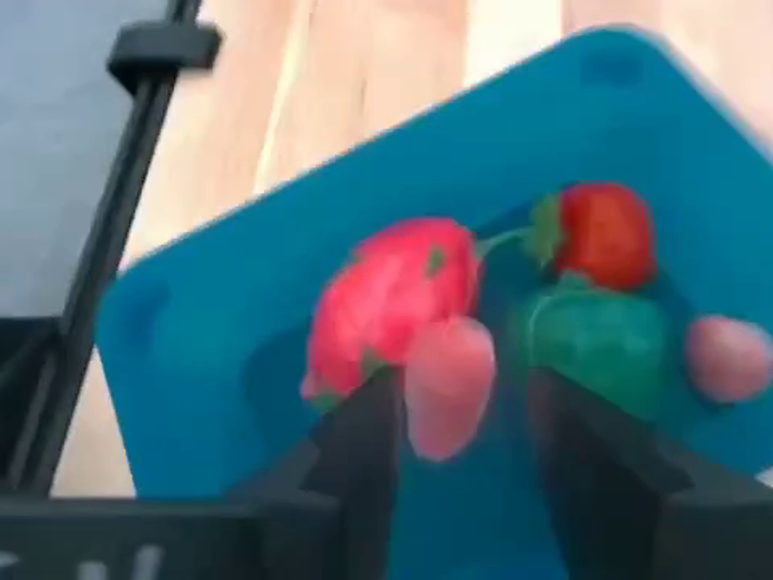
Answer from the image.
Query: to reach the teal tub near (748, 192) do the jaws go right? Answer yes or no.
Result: Yes
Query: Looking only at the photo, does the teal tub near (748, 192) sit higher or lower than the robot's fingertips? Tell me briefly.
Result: The teal tub near (748, 192) is higher in the photo.
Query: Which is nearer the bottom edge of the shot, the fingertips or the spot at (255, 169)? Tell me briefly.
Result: The fingertips are closer to the bottom edge than the spot at (255, 169).
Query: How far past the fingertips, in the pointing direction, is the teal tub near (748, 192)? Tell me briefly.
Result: About 0.053 metres along the axis.
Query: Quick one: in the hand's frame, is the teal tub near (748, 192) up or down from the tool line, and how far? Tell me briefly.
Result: 0.031 metres up in the wrist view.
